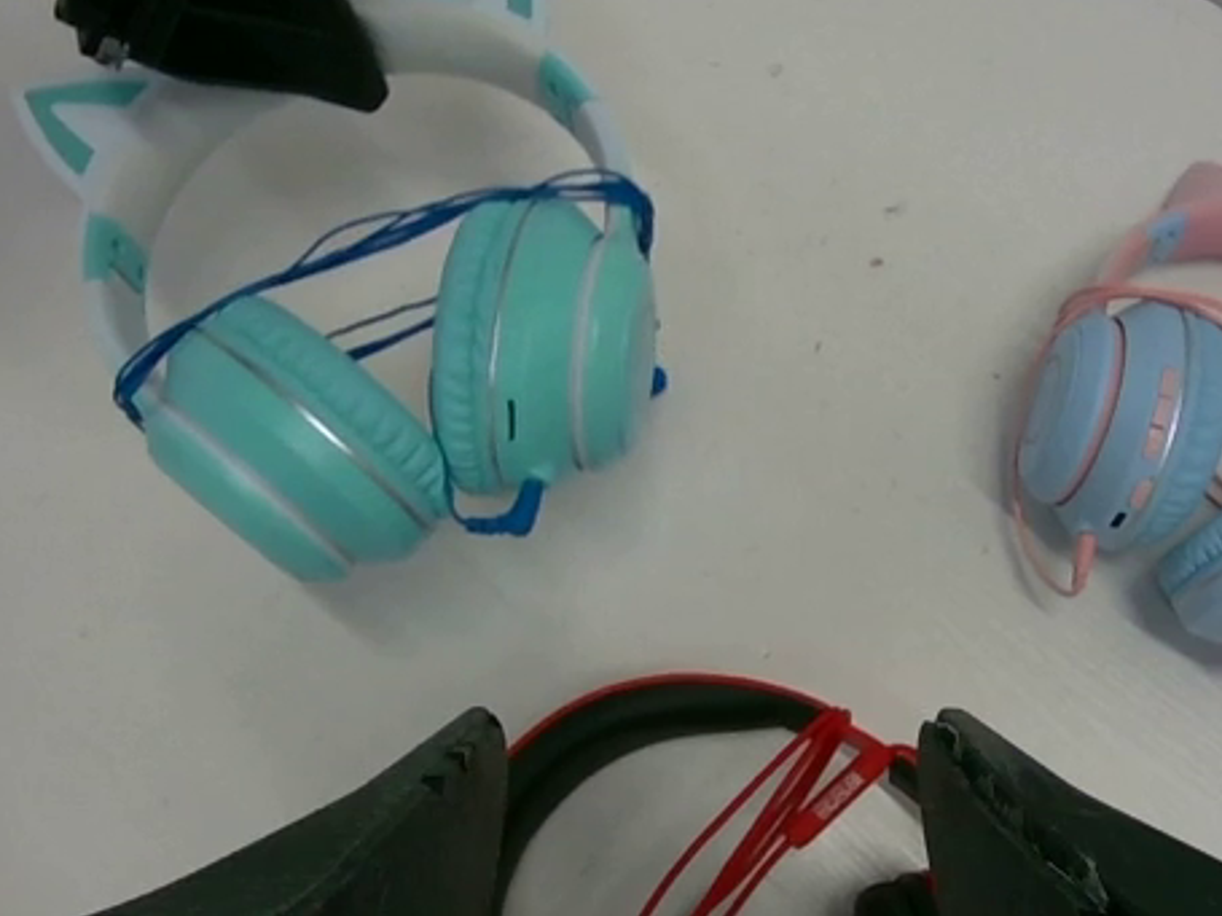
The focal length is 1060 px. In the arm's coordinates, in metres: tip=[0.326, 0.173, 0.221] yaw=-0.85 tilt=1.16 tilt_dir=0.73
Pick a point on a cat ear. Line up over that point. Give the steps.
Cat ear: pixel (76, 124)
Going straight down, the gripper lands at: (735, 838)
Gap right in the image: about -0.196 m
Gap up in the image: about 0.207 m
Image right, in the arm's axes = (cos(yaw), sin(yaw)) = (cos(-0.85), sin(-0.85)) = (0.660, -0.751)
Image up, in the arm's axes = (-sin(yaw), cos(yaw)) = (0.751, 0.660)
Move = gap right * image right + gap up * image up = -0.196 * (0.660, -0.751) + 0.207 * (0.751, 0.660) = (0.026, 0.284) m
New position = tip + move = (0.326, 0.173) + (0.026, 0.284) = (0.352, 0.457) m
Distance to move = sqrt(0.026^2 + 0.284^2) = 0.285 m
Lined up before the move (within 0.02 m)? 0.285 >= 0.02, so no
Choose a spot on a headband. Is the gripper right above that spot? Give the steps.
Headband: pixel (1215, 218)
Going straight down, the gripper lands at: (735, 838)
Gap right in the image: about 0.193 m
Gap up in the image: about 0.234 m
Image right, in the arm's axes = (cos(yaw), sin(yaw)) = (cos(-0.85), sin(-0.85)) = (0.660, -0.751)
Image up, in the arm's axes = (-sin(yaw), cos(yaw)) = (0.751, 0.660)
Move = gap right * image right + gap up * image up = 0.193 * (0.660, -0.751) + 0.234 * (0.751, 0.660) = (0.303, 0.009) m
New position = tip + move = (0.326, 0.173) + (0.303, 0.009) = (0.629, 0.182) m
Distance to move = sqrt(0.303^2 + 0.009^2) = 0.303 m
Lined up (within 0.02 m)? 0.303 >= 0.02, so no
